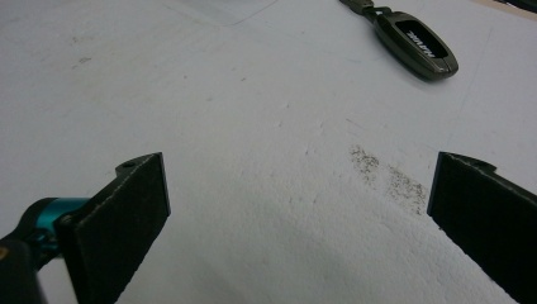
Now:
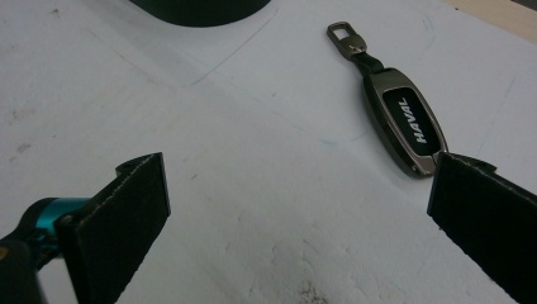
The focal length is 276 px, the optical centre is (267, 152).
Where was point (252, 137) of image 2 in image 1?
[290, 56]
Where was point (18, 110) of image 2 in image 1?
[77, 37]
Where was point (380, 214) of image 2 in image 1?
[408, 104]
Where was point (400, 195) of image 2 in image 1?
[421, 93]
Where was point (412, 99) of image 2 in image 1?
[418, 30]
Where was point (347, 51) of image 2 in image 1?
[358, 6]
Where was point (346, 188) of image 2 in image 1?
[375, 88]
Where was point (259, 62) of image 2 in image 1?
[287, 14]
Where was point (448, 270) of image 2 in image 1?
[473, 139]
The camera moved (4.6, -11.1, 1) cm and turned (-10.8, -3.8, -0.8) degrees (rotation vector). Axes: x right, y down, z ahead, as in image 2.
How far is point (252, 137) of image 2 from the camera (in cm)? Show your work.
In image 1: (290, 56)
Lens distortion: small
Corrected for the turn = (290, 56) rotated by (10.8, 3.8, 0.8) degrees = (313, -8)
Parallax in y = -8 - 137 = -145 px
Pixels from centre = -8 - 152 = -160 px
Depth = (focal length * move down - pixels from centre * move ahead) / parallax = (276 * (-11.1) - (-160) * 1) / (-145) = (-3063.6 - (-160)) / (-145) = -2903.6 / (-145) = 20.0 cm
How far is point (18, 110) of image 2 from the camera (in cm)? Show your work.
In image 1: (77, 37)
Lens distortion: small
Corrected for the turn = (77, 37) rotated by (10.8, 3.8, 0.8) degrees = (87, -26)
Parallax in y = -26 - 110 = -136 px
Pixels from centre = -26 - 152 = -178 px
Depth = (focal length * move down - pixels from centre * move ahead) / parallax = (276 * (-11.1) - (-178) * 1) / (-136) = (-3063.6 - (-178)) / (-136) = -2885.6 / (-136) = 21.2 cm
